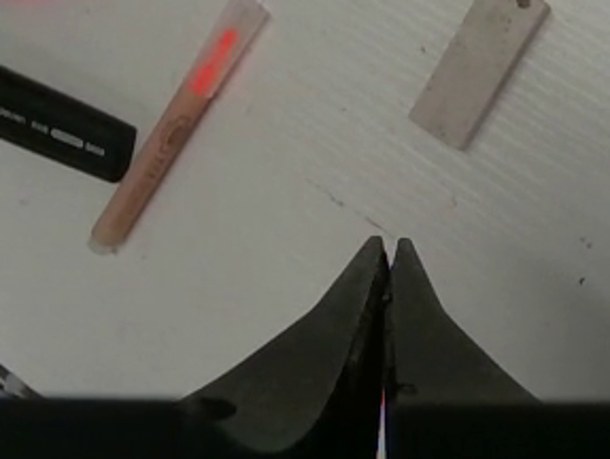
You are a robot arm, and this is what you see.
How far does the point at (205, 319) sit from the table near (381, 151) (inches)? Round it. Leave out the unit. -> 4
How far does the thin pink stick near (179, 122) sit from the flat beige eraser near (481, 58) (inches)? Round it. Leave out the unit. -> 5
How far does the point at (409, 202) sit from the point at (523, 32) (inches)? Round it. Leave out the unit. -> 3
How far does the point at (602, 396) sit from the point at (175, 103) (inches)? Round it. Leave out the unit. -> 7
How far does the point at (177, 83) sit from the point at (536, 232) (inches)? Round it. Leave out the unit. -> 6
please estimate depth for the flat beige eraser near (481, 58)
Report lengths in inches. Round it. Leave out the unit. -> 10
